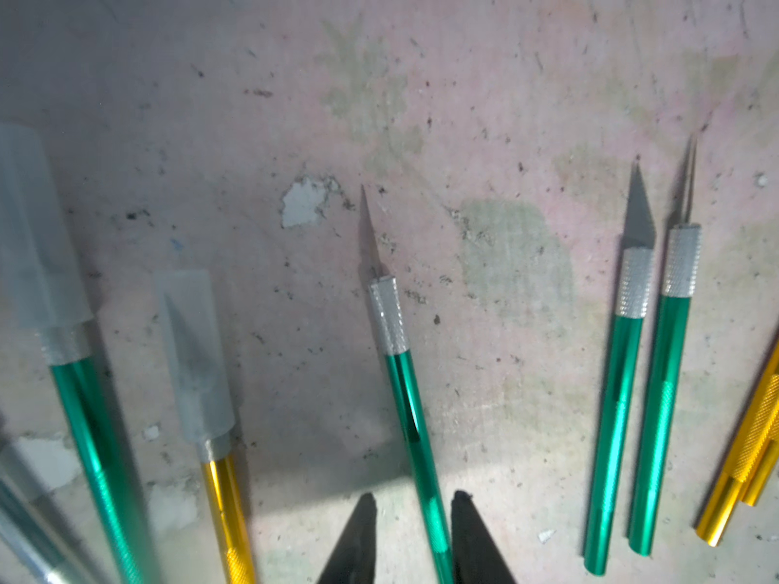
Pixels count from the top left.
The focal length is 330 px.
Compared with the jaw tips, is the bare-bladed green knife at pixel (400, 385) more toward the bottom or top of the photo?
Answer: The bare-bladed green knife at pixel (400, 385) is nearer the top of the photo than the jaw tips.
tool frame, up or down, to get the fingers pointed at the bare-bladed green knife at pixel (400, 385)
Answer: Go up.
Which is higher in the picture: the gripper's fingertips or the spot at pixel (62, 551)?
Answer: The gripper's fingertips are higher in the picture.
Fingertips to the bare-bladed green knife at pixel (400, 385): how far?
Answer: Close to 3.0 centimetres.
